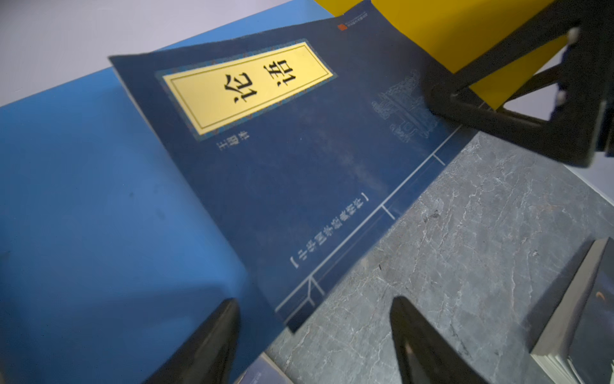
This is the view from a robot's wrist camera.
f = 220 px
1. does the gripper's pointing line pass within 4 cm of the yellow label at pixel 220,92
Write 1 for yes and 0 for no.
0
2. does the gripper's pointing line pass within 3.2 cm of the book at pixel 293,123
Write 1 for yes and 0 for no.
0
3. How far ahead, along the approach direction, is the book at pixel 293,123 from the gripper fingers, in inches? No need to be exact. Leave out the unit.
2
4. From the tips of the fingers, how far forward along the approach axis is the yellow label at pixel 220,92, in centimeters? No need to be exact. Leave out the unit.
5
